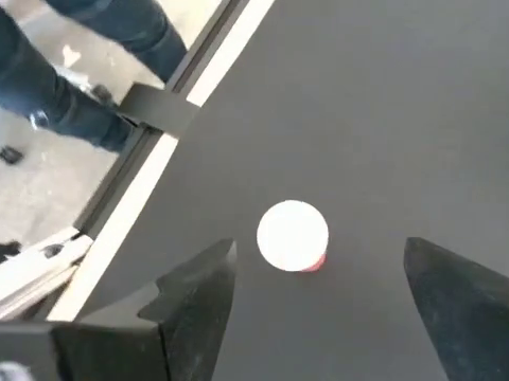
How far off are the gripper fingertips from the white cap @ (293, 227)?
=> Approximately 0.024 metres.
